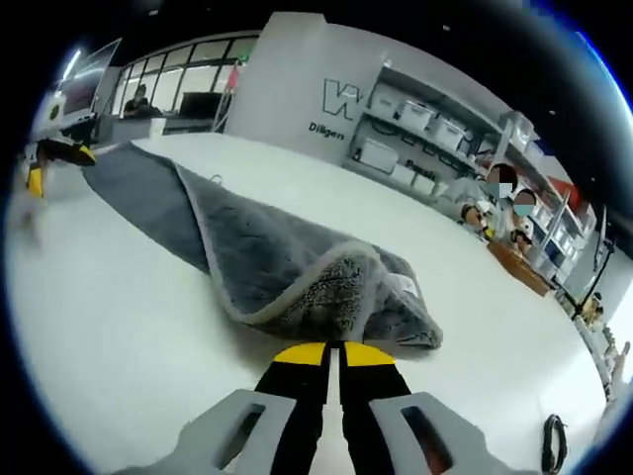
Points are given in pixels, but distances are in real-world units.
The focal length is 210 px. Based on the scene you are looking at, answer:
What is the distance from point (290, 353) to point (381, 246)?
0.870 ft

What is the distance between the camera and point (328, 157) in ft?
8.081

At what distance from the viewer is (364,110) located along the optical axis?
5.338 ft

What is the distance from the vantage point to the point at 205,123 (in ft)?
6.552

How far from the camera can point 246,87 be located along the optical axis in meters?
1.986

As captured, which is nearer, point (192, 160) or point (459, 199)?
point (192, 160)

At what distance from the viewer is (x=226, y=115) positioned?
2058mm

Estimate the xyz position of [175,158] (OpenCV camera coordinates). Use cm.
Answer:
(-37.8, -21.8, 38.2)

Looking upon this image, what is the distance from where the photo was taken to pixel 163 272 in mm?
139

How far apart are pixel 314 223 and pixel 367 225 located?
5.10 inches

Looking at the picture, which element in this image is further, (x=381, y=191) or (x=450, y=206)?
(x=450, y=206)

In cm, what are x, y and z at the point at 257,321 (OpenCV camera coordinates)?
(-4.1, 4.3, 11.1)

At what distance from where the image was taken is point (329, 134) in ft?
7.626

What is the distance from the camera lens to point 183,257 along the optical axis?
0.162m

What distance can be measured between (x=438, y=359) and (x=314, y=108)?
273.0cm

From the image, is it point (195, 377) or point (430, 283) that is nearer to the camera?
point (195, 377)

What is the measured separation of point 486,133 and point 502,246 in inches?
83.28

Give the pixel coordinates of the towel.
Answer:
(296, 272)
